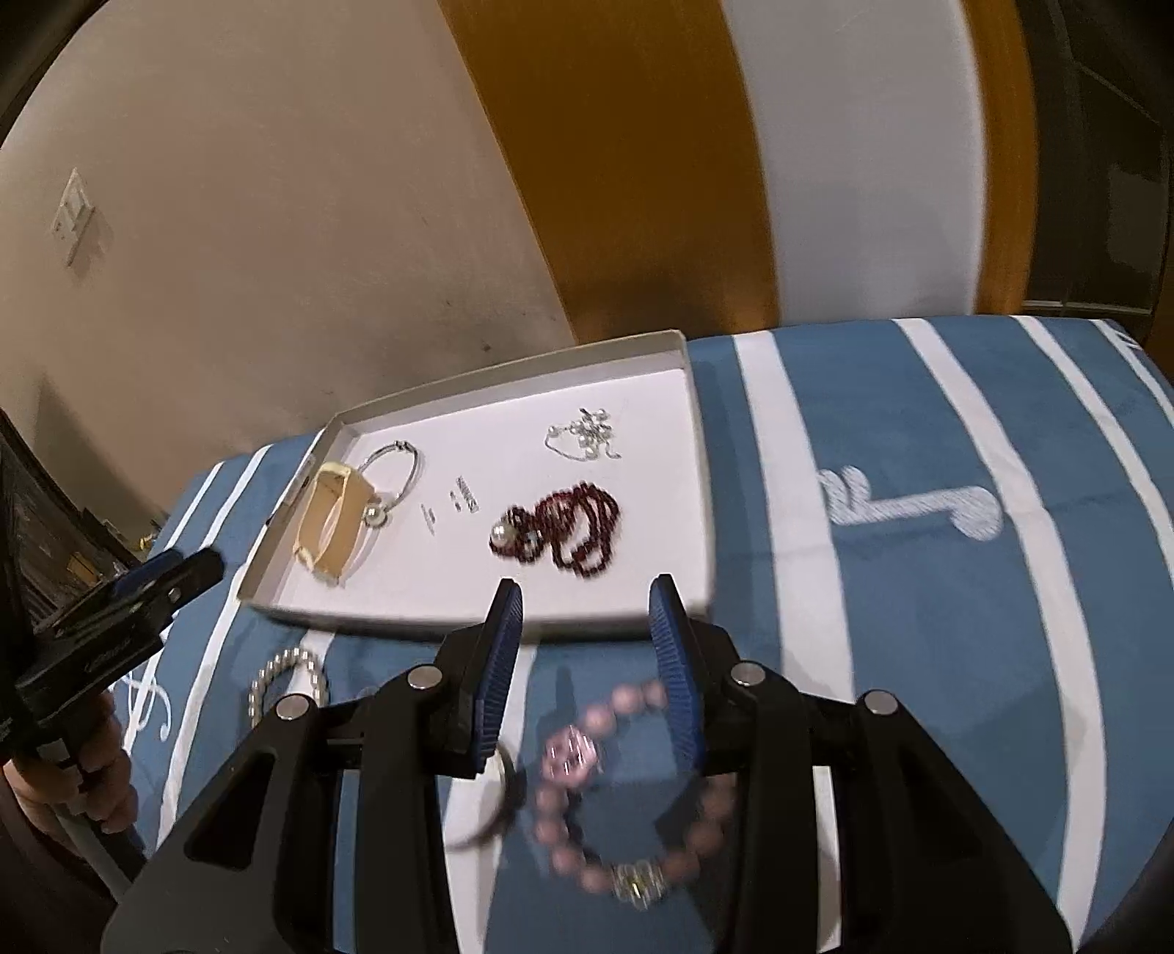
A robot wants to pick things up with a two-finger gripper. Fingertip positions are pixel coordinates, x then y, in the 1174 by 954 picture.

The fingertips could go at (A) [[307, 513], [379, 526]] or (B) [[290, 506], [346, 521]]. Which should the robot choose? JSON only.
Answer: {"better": "A", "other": "blocked"}

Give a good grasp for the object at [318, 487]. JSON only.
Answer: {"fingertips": [[293, 563], [388, 493]]}

